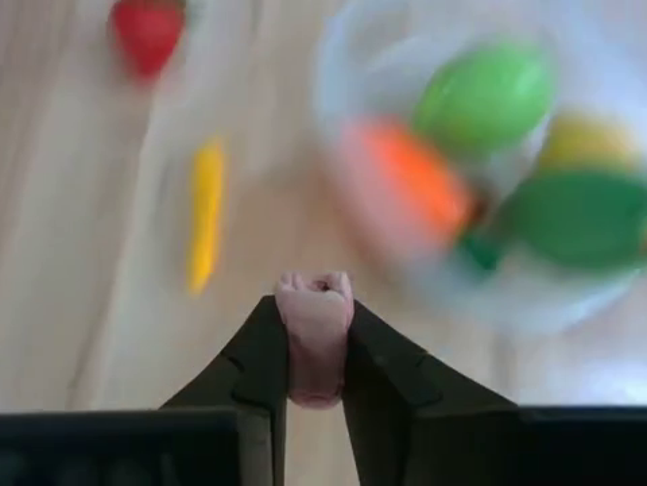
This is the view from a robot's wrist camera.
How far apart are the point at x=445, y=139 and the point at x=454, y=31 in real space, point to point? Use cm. roughly 9.8 centimetres
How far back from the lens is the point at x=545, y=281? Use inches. roughly 7.8 inches
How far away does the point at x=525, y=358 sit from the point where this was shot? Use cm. roughly 22.6 centimetres
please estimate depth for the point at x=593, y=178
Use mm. roughly 185 millimetres
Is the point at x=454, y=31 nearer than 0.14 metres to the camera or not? no
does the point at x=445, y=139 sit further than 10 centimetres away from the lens yes
